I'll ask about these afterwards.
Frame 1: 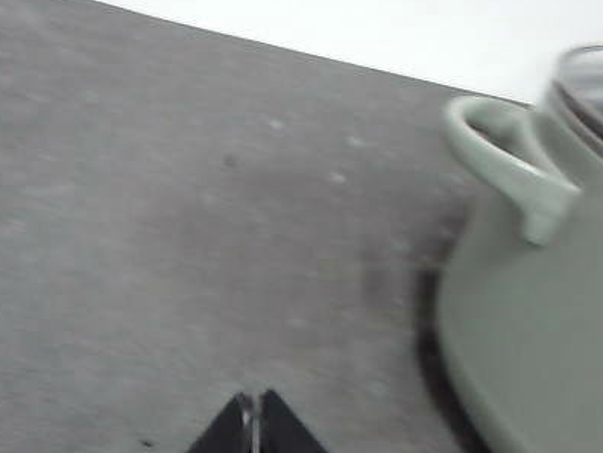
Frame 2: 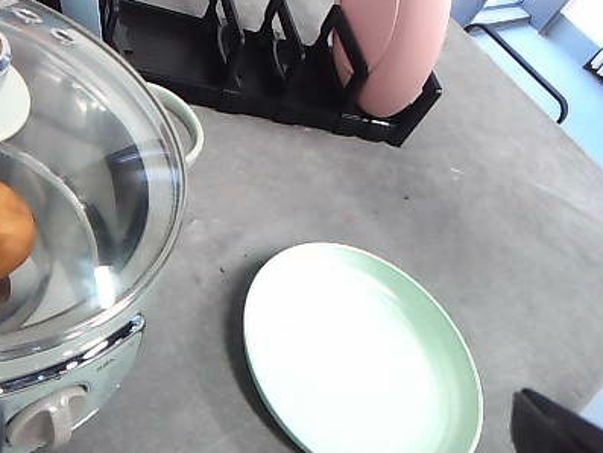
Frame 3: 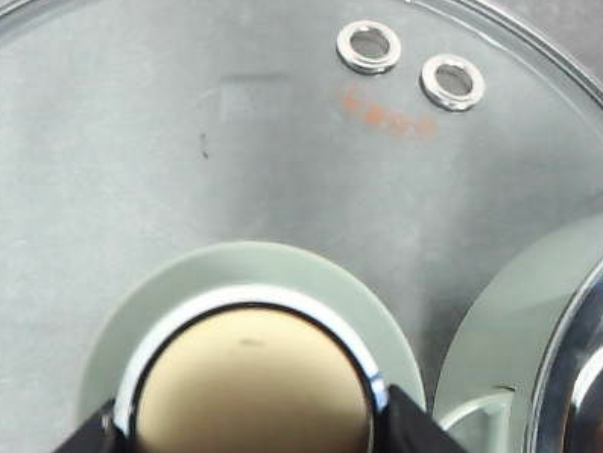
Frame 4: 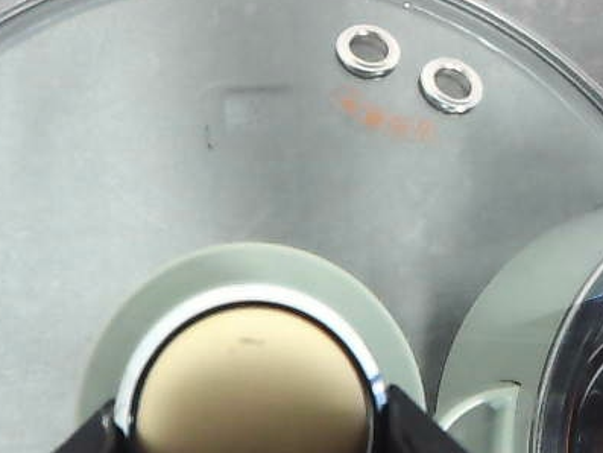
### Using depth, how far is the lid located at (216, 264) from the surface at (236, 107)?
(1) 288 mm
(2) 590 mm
1

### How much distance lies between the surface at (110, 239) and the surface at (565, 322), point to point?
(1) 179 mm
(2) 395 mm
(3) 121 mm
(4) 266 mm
4

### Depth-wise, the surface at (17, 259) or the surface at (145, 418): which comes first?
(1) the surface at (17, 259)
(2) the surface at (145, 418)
2

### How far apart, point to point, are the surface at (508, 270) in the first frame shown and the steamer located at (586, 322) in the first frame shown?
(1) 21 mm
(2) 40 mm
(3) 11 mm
2

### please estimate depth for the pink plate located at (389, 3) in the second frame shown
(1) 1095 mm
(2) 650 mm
2

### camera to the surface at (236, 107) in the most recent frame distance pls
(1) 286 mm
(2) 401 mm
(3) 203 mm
2

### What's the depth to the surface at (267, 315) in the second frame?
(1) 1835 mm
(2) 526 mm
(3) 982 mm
2

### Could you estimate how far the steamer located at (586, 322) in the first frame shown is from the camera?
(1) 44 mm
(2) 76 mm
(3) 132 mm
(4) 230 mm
4

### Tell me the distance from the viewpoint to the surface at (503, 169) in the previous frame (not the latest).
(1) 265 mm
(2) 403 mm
2

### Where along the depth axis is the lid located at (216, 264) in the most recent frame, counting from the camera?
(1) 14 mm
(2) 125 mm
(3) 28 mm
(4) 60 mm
2

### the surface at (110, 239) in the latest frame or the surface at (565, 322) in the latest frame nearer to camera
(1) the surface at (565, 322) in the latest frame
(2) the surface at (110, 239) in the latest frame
1

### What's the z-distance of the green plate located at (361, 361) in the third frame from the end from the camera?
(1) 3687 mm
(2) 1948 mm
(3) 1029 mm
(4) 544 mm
4

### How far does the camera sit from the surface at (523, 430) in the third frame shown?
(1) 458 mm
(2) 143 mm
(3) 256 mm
3

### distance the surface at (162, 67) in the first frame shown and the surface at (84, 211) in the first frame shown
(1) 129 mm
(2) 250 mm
2

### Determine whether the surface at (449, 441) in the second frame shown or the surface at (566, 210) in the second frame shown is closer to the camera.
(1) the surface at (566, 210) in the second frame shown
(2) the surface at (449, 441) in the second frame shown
2

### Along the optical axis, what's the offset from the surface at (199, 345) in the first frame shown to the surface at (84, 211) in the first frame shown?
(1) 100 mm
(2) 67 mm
2

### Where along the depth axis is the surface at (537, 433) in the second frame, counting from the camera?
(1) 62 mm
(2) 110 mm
2

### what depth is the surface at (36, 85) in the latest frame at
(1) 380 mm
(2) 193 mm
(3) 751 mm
1

